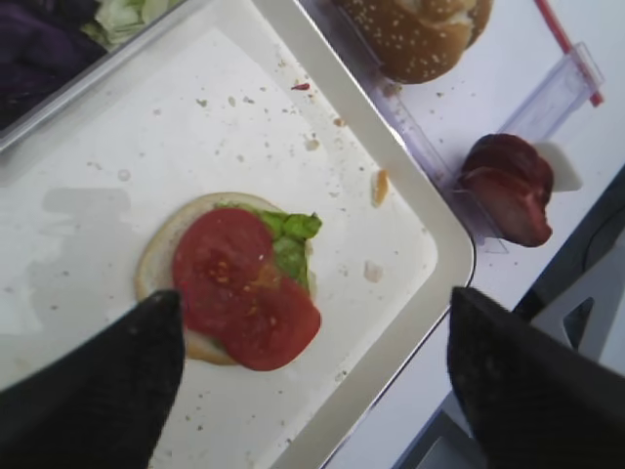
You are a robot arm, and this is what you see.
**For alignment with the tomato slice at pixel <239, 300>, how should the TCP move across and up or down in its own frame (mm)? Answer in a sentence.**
To line the gripper up with the tomato slice at pixel <239, 300> in its own frame, it should move 36 mm left and 54 mm down.

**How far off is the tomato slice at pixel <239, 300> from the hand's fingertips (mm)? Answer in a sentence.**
From the fingertips, the distance to the tomato slice at pixel <239, 300> comes to 117 mm.

